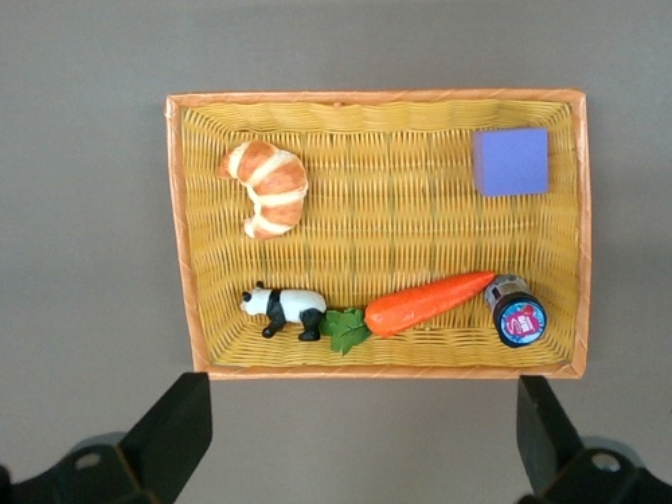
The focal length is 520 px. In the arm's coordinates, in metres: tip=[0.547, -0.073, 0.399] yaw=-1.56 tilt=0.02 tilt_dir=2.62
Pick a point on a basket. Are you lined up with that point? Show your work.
Basket: at (397, 217)
Spot straight below the gripper: (391, 226)
Offset right in the image ≈ 0.006 m
Offset up in the image ≈ 0.011 m
Image right, in the arm's axes = (cos(yaw), sin(yaw)) = (cos(-1.56), sin(-1.56)) = (0.011, -1.000)
Image up, in the arm's axes = (-sin(yaw), cos(yaw)) = (1.000, 0.011)
Move = offset right * image right + offset up * image up = 0.006 * (0.011, -1.000) + 0.011 * (1.000, 0.011) = (0.011, -0.006) m
Goal = tip + move = (0.547, -0.073) + (0.011, -0.006) = (0.558, -0.079) m
Length of the move = sqrt(0.011^2 + (-0.006)^2) = 0.013 m
Lined up (within 0.02 m)? 0.013 < 0.02, so yes
